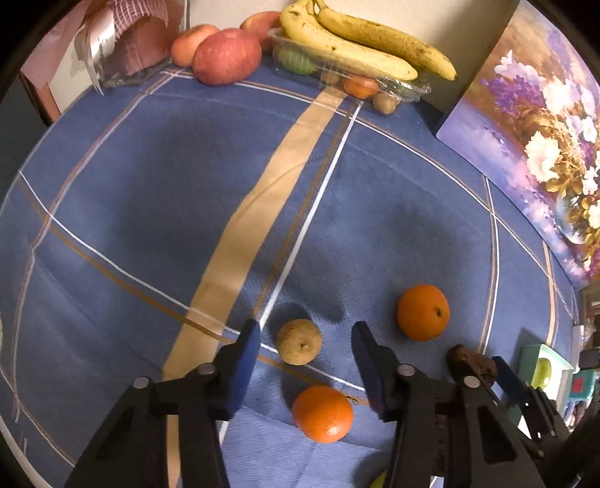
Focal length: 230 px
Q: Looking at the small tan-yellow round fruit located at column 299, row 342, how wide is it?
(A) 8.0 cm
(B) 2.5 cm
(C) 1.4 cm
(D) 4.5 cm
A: B
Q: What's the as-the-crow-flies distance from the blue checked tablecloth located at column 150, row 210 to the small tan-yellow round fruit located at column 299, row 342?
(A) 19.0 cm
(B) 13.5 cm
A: B
